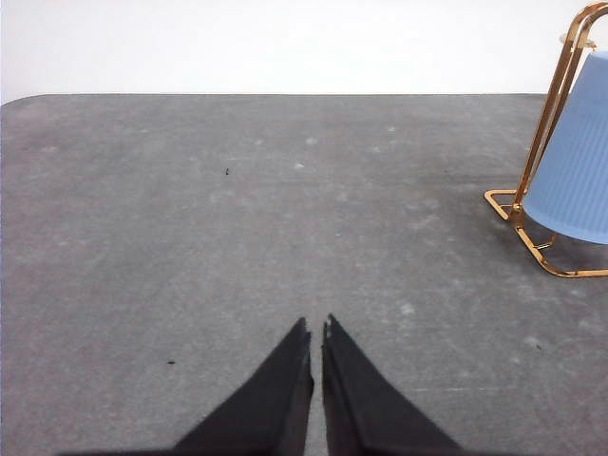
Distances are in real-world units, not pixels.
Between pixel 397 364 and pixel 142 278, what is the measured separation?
0.610 ft

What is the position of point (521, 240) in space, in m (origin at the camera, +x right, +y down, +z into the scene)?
(0.170, 0.011, 0.360)

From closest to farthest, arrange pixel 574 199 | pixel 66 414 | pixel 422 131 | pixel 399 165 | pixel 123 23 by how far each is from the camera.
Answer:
pixel 66 414, pixel 574 199, pixel 399 165, pixel 422 131, pixel 123 23

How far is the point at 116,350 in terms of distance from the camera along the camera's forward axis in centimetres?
25.6

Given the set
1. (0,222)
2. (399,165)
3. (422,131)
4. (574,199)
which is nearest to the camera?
(574,199)

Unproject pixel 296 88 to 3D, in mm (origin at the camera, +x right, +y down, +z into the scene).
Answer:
(-31, -221, 687)

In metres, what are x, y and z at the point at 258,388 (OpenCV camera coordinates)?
(-0.011, 0.032, 0.086)

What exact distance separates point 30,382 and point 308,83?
564mm

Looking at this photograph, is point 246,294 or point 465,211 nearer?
point 246,294

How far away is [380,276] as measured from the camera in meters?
0.317

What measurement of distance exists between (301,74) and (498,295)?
1.621ft

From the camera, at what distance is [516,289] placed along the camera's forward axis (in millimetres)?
309

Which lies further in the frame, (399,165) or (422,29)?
(422,29)

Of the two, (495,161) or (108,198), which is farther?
(495,161)

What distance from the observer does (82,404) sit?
22.6 cm

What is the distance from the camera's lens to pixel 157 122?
57.6cm

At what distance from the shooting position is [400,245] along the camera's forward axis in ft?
1.149

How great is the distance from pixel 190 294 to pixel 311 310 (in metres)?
0.084

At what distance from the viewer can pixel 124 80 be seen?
0.665m

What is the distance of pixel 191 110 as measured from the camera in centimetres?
61.7

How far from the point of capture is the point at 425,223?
14.92 inches

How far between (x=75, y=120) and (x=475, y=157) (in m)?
0.511

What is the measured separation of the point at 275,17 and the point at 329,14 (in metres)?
0.077
